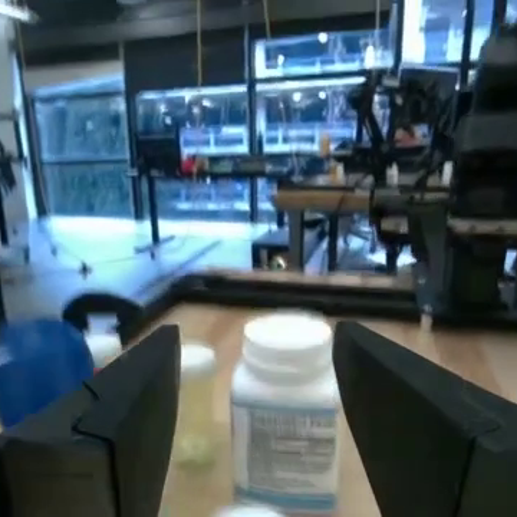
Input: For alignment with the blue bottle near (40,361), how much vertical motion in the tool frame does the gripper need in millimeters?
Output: Moving 35 millimeters down aligns it.
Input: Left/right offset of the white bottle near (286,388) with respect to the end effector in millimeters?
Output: Roughly 21 millimeters to the right.
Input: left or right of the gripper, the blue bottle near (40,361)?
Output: Left, as far as I can tell.
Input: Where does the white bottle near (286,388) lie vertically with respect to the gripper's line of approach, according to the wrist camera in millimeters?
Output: Roughly 62 millimeters down.
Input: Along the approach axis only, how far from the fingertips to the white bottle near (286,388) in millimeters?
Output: 71 millimeters ahead.
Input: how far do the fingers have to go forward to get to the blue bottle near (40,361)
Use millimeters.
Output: 49 millimeters from the fingertips.
